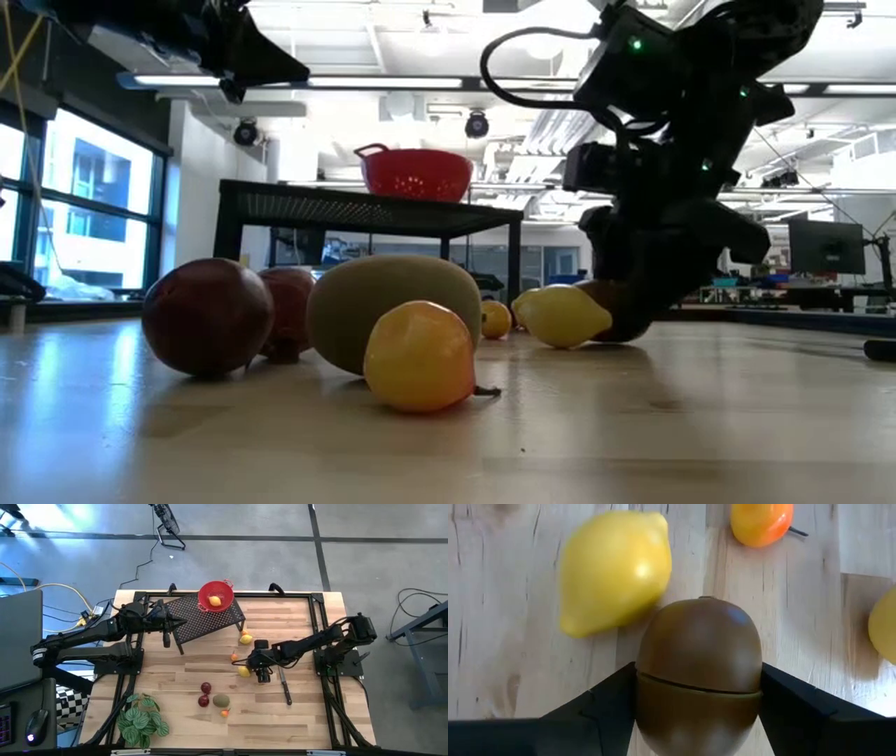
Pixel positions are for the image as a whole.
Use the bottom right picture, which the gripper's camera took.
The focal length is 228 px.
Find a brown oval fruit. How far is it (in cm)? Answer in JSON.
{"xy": [698, 672], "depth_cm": 7.5}
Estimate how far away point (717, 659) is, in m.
0.075
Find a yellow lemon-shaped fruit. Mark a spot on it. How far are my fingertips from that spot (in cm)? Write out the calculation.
Where the fingertips would meet: pixel (699, 669), depth ≈ 10.9 cm
Yellow lemon-shaped fruit: pixel (614, 570), depth ≈ 8.2 cm
Ahead = object depth − fingertip depth = 8.2 − 10.9 = -2.7 cm
Right of the fingertips ≈ -3.3 cm
Down from the fingertips ≈ -4.0 cm
Total distance = √(ahead² + right² + down²) = √((-2.7)² + (-3.3)² + (-4.0)²) = 5.8 cm
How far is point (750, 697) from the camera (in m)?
0.079
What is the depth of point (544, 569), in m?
0.116
